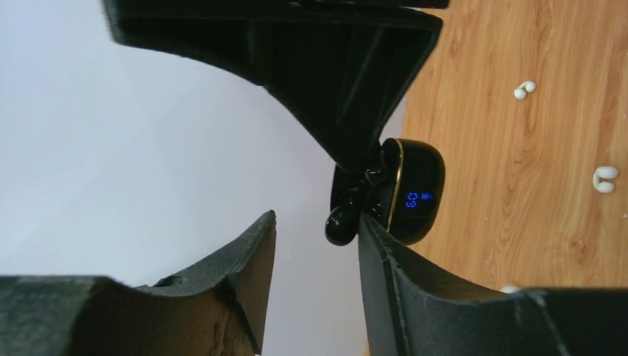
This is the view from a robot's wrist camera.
Estimate how much forward motion is left before the fingertips draw level with the white earbud at pixel 607,172.
5.3in

How far do I need to slide sideways to line up with the white earbud at pixel 607,172?
11.9in right

